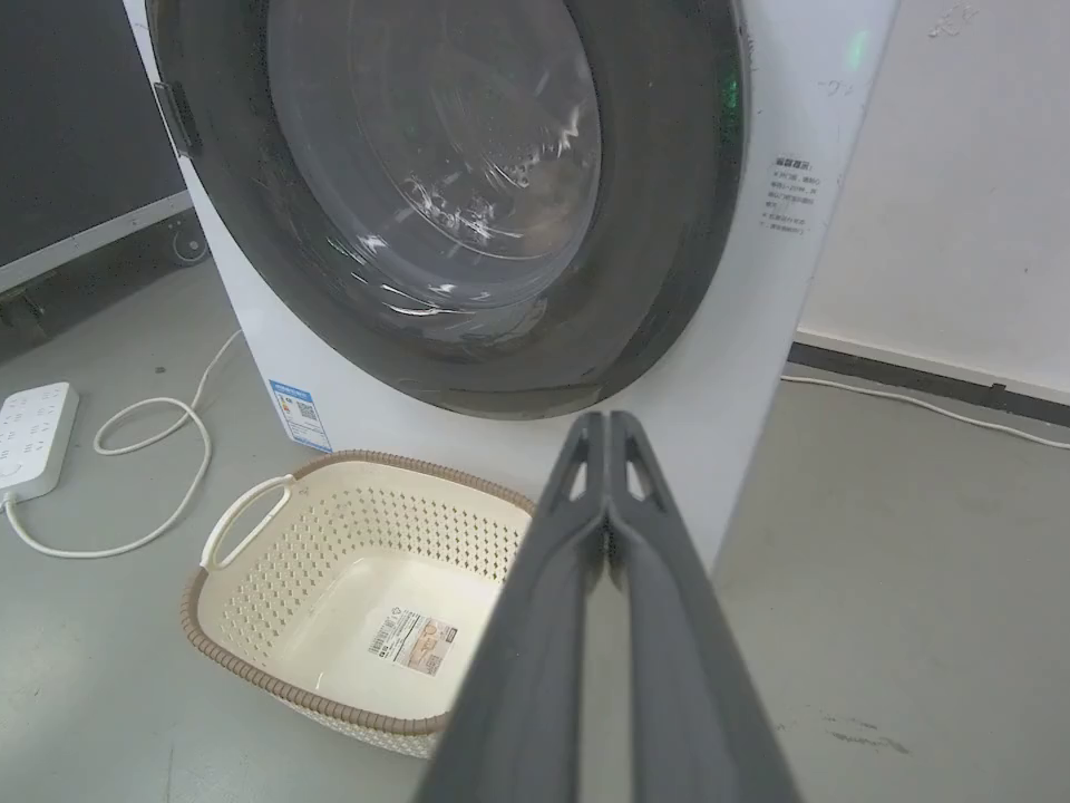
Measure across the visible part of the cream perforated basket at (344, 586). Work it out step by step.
True span ≈ 25.4 cm
Edges: (294, 708), (398, 457)
Span in pixels = √((398 - 294)² + (708 - 457)²) = 272 px
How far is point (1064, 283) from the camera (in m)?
0.78
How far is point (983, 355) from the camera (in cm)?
88.0
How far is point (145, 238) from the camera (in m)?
1.20
